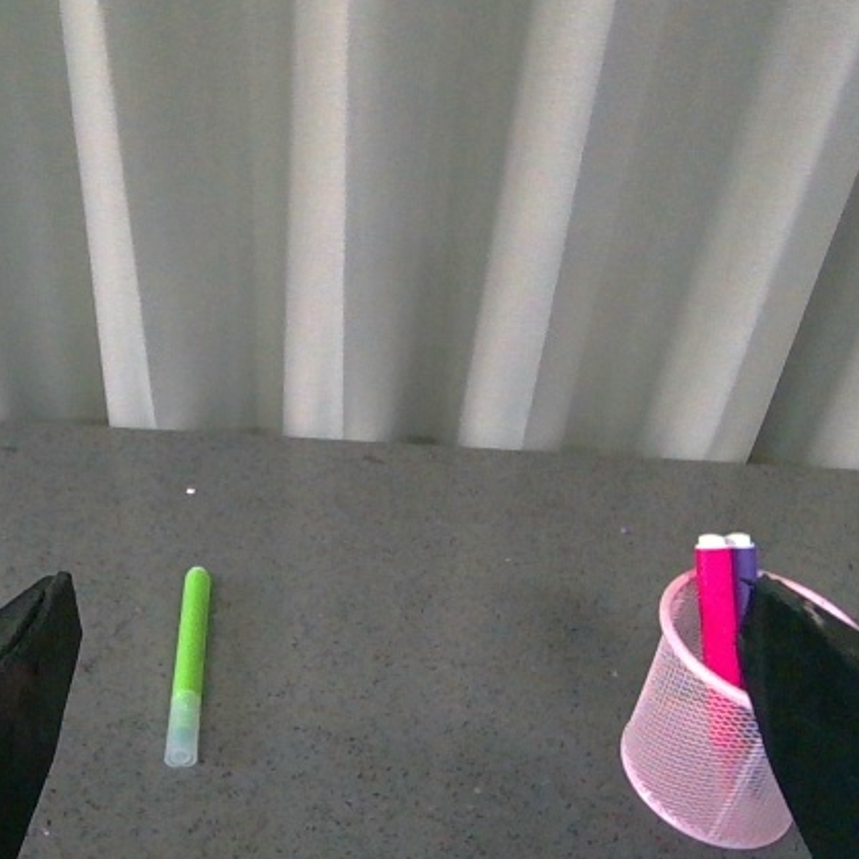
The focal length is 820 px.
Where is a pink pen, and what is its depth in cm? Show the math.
Pixel: (718, 588)
Endpoints: (712, 534), (721, 676)
Size in the image = sqrt((721 - 712)^2 + (676 - 534)^2) = 142 px
Physical size ≈ 5.9 cm
Depth = focal length * physical size / size in the image = 820 * 5.9 / 142 = 34.1 cm
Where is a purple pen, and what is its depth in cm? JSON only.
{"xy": [744, 549], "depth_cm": 33.8}
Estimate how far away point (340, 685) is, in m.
0.450
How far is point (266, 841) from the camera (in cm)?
36.9
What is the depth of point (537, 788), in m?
0.401
